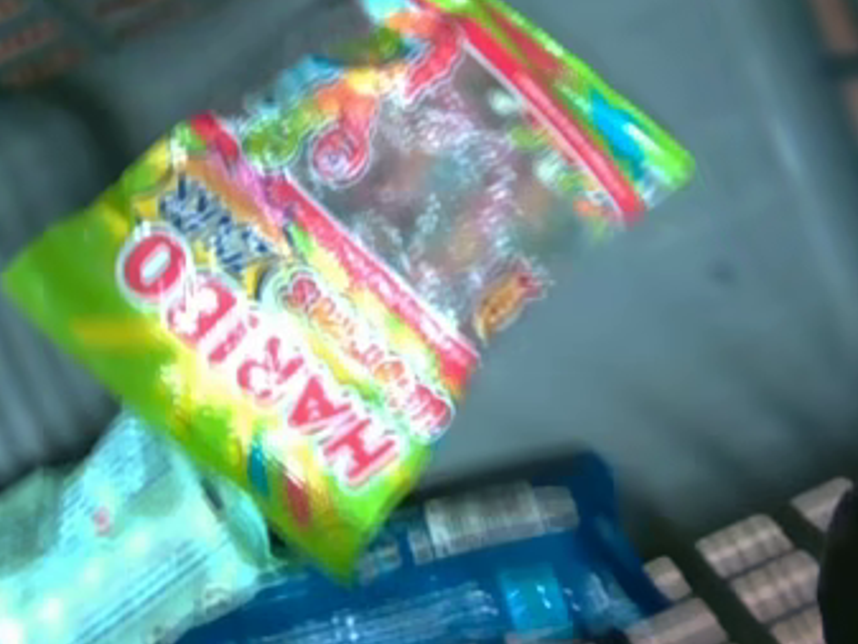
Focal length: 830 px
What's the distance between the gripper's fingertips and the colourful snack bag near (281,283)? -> The Euclidean distance from the gripper fingertips to the colourful snack bag near (281,283) is 16.3 centimetres.
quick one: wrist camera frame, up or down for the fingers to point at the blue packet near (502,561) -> The gripper, to aim squarely at the blue packet near (502,561), must move in the image down.
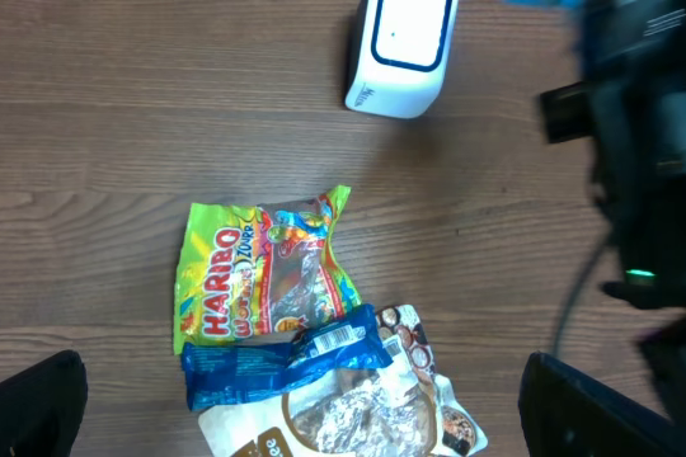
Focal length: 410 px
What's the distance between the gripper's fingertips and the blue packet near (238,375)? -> The Euclidean distance from the gripper fingertips to the blue packet near (238,375) is 28.3 centimetres.
